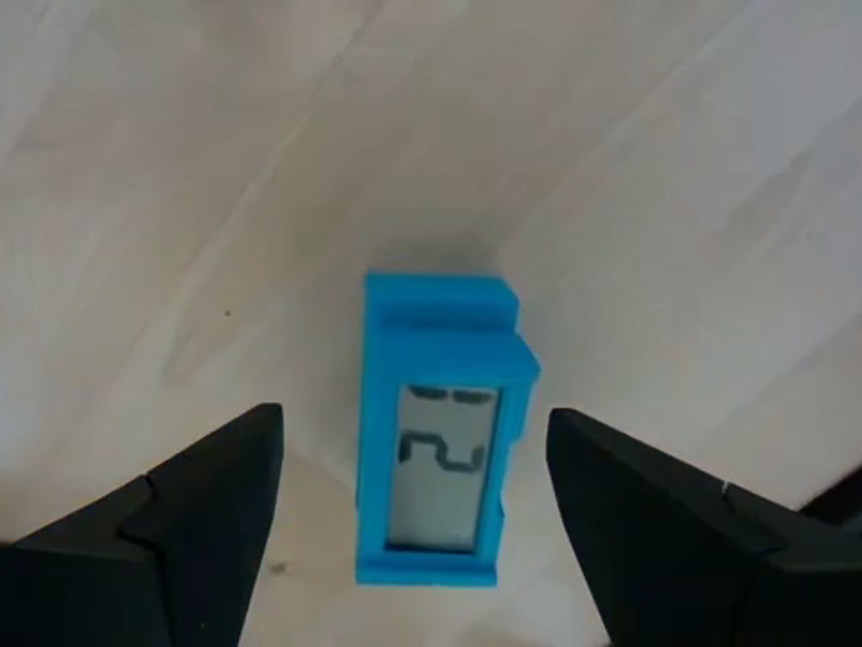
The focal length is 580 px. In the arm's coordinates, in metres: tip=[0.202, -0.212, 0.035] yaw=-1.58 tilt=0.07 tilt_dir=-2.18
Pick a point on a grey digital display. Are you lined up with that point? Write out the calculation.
Grey digital display: at (439, 432)
Where the gripper would land: (403, 395)
Offset right in the image ≈ 0.008 m
Offset up in the image ≈ -0.010 m
Image right, in the arm's axes = (cos(yaw), sin(yaw)) = (cos(-1.58), sin(-1.58)) = (-0.009, -1.000)
Image up, in the arm's axes = (-sin(yaw), cos(yaw)) = (1.000, -0.009)
Move = offset right × image right + offset up × image up = 0.008 × (-0.009, -1.000) + (-0.010) × (1.000, -0.009) = (-0.010, -0.008) m
Target = tip + move = (0.202, -0.212) + (-0.010, -0.008) = (0.192, -0.220) m
Length of the move = √((-0.010)² + (-0.008)²) = 0.013 m
Lined up (within 0.02 m)? 0.013 < 0.02, so yes
